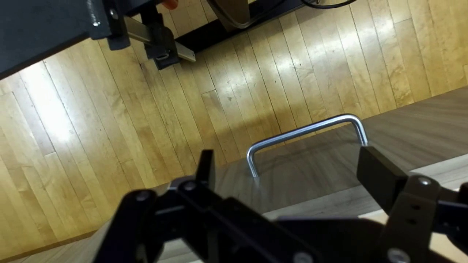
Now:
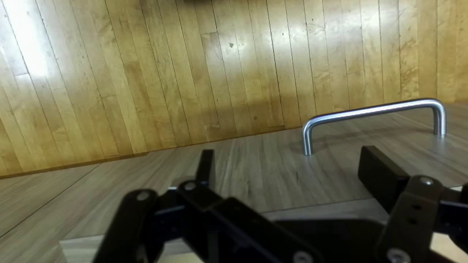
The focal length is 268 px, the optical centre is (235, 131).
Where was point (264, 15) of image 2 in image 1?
[255, 67]
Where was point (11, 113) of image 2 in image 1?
[43, 189]
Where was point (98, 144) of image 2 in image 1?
hidden
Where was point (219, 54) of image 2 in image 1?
[220, 108]
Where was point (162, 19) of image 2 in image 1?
[165, 86]
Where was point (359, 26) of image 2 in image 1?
[346, 63]
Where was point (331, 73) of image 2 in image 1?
[328, 109]
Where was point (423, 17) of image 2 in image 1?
[405, 45]
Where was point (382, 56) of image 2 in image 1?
[373, 86]
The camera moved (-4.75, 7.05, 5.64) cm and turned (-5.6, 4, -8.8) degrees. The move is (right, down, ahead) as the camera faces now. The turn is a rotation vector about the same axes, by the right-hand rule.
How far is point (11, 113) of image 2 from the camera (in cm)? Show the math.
In image 1: (43, 189)
Lens distortion: small
Without the rotation = (43, 189) rotated by (5.6, -4, 8.8) degrees = (11, 132)
Disparity in y = 132 - 113 = 19 px
Pixels from centre = 132 - 131 = 1 px
Depth = (focal length * move down - pixels from centre * move ahead) / disparity = (268 * 7.05 - 1 * 5.64) / 19 = (1889.4 - 5.64) / 19 = 1883.76 / 19 = 99.1 cm
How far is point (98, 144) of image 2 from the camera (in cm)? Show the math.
In image 1: hidden, so can't triangulate
Depth by eye ≈ 100.2 cm
